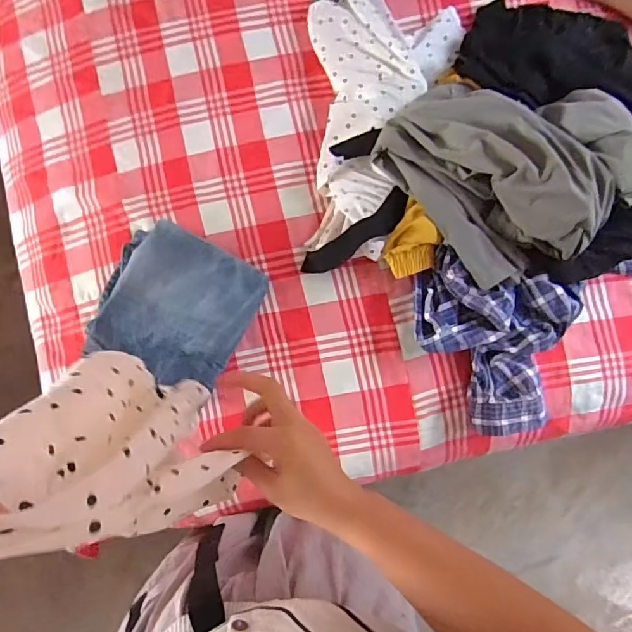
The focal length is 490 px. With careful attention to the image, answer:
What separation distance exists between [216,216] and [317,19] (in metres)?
0.390

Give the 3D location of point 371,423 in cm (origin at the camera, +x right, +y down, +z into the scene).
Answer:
(9.8, 19.4, 85.2)

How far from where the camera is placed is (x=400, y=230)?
817 millimetres

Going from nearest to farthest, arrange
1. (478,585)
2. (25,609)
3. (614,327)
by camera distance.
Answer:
1. (478,585)
2. (614,327)
3. (25,609)

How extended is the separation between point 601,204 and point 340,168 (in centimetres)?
40.9

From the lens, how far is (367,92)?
86.7 centimetres

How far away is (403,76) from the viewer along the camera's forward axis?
0.865 metres

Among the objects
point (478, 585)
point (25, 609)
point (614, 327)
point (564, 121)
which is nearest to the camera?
point (478, 585)

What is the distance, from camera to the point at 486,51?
2.954ft

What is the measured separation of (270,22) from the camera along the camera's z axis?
3.122 feet

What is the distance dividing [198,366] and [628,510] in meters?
1.309

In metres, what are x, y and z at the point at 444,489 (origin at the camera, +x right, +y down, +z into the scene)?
(0.384, 0.521, 1.424)

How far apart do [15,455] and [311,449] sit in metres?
0.228

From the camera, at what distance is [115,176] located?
36.03 inches

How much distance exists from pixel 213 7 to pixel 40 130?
397 millimetres

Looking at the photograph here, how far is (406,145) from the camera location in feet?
2.693

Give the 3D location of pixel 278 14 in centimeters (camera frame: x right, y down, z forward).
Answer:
(-7.2, -55.1, 95.5)

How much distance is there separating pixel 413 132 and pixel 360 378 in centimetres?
41.3

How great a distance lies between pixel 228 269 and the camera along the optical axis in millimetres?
832

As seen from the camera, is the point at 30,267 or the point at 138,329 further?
the point at 30,267

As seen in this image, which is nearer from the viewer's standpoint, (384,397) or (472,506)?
(384,397)

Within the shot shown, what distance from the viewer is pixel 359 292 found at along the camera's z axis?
34.70 inches

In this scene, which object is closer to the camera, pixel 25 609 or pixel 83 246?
pixel 83 246
